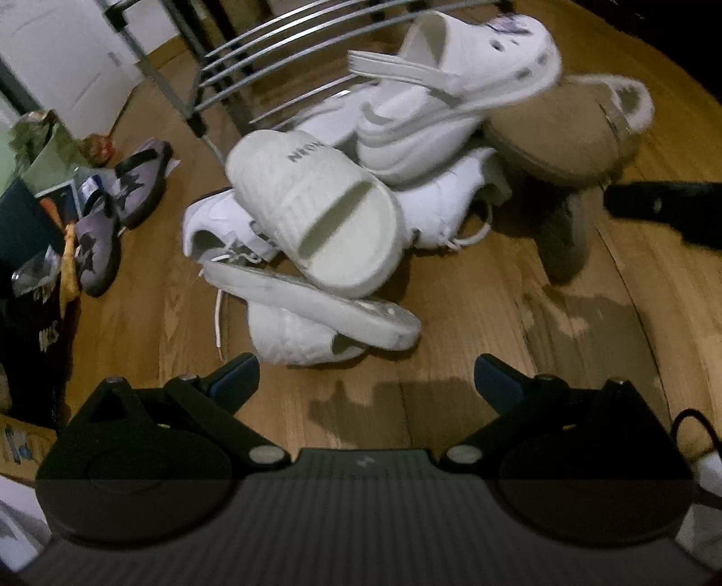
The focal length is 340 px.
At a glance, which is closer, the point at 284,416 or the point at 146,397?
the point at 146,397

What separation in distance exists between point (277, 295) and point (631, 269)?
39.1 cm

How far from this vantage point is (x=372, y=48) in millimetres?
691

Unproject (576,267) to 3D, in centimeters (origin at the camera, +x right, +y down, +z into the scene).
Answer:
(21.6, -1.6, 29.1)

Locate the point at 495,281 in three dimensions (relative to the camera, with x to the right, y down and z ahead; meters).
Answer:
(0.146, -0.002, 0.350)

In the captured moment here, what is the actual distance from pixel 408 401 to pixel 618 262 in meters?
0.294

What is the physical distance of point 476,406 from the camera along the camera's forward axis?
0.298 metres

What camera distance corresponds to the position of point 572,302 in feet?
1.028

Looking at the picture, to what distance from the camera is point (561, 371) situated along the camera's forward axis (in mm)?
286

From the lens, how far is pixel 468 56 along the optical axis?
23.4 centimetres

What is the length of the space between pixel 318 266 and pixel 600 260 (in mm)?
317

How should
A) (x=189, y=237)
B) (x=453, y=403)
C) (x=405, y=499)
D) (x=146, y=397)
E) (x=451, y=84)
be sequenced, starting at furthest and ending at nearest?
1. (x=189, y=237)
2. (x=453, y=403)
3. (x=451, y=84)
4. (x=146, y=397)
5. (x=405, y=499)

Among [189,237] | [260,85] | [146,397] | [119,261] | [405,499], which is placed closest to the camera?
[405,499]

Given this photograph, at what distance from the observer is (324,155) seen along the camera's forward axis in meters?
0.270

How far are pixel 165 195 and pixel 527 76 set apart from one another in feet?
2.232

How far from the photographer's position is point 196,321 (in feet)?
1.427

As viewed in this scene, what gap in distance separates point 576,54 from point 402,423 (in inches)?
32.54

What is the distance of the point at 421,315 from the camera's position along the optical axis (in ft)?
1.170

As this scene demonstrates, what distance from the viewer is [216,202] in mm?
393

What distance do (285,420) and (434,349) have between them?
0.177m

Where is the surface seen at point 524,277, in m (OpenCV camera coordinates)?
(0.178, -0.006, 0.343)

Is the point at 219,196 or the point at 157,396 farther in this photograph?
the point at 219,196

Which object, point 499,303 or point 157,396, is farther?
point 499,303
